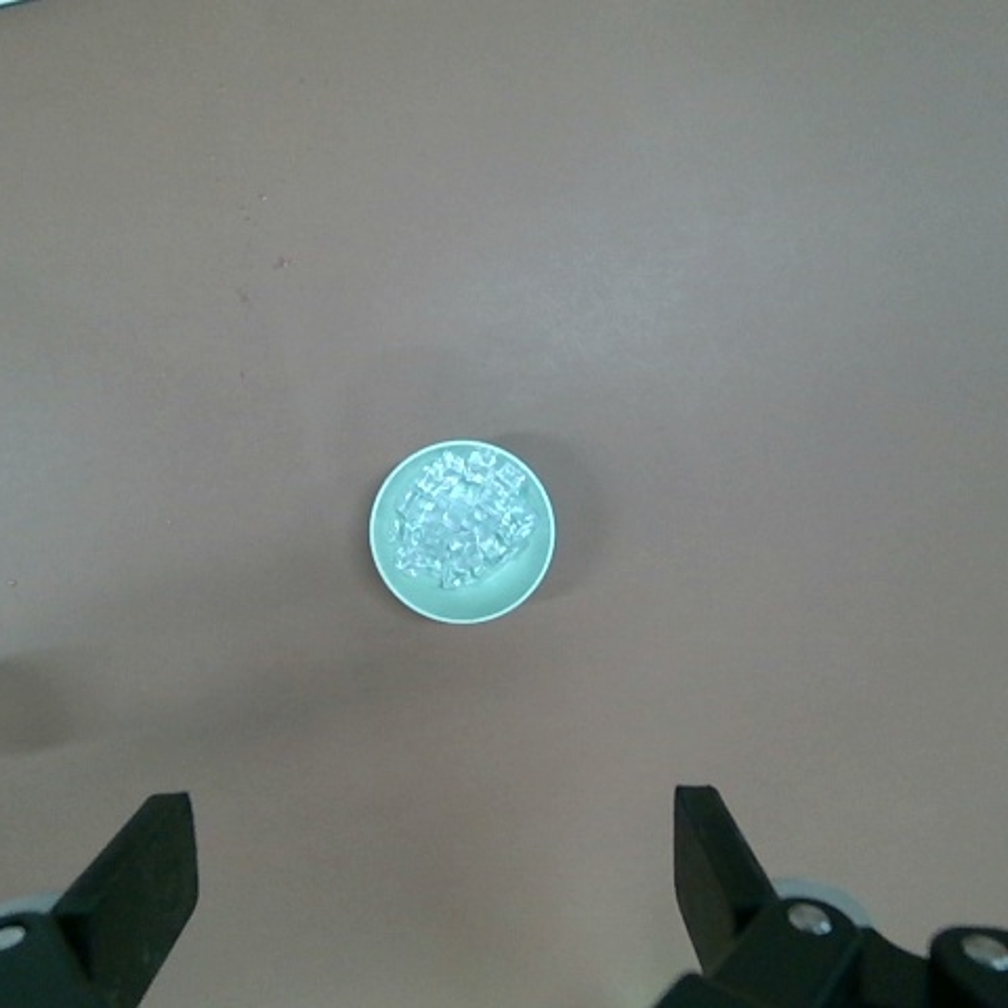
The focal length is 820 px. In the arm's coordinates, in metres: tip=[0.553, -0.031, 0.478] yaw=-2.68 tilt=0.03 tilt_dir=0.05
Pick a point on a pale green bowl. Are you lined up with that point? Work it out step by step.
Pale green bowl: pixel (473, 603)
Going straight down, the gripper lands at: (485, 523)
Offset right in the image ≈ -0.009 m
Offset up in the image ≈ -0.059 m
Image right, in the arm's axes = (cos(yaw), sin(yaw)) = (cos(-2.68), sin(-2.68)) = (-0.895, -0.445)
Image up, in the arm's axes = (-sin(yaw), cos(yaw)) = (0.445, -0.895)
Move = offset right × image right + offset up × image up = -0.009 × (-0.895, -0.445) + (-0.059) × (0.445, -0.895) = (-0.018, 0.057) m
Target = tip + move = (0.553, -0.031) + (-0.018, 0.057) = (0.535, 0.026) m
Distance to move = √((-0.018)² + 0.057²) = 0.060 m
Lined up (within 0.02 m)? 0.060 ≥ 0.02, so no
